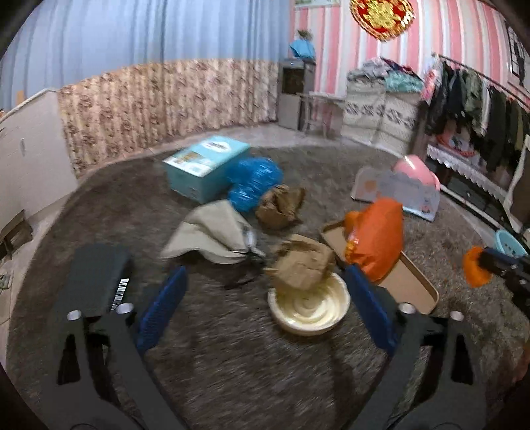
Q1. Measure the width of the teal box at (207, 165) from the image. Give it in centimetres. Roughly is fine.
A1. Approximately 13 centimetres

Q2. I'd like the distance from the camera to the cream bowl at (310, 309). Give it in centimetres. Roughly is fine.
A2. Approximately 14 centimetres

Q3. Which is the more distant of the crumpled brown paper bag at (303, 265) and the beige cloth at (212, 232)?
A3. The beige cloth

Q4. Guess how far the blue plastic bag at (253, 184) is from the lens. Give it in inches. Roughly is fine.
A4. Approximately 10 inches

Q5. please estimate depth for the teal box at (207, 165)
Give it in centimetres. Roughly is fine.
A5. Approximately 25 centimetres

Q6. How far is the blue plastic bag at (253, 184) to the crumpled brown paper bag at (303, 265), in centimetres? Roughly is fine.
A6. Approximately 13 centimetres

